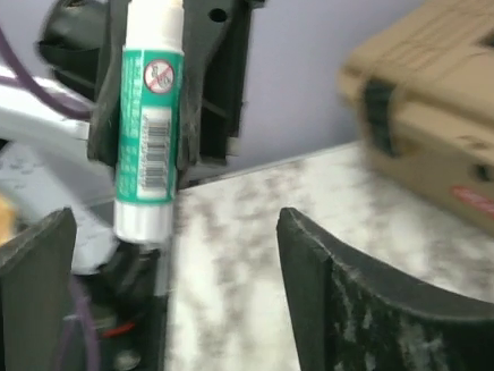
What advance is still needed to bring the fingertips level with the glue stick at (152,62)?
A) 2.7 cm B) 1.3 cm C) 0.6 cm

A

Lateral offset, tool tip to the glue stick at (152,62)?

0.6 cm to the left.

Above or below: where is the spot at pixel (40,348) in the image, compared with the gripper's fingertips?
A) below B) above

A

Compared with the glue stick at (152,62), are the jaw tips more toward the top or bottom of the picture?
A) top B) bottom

B

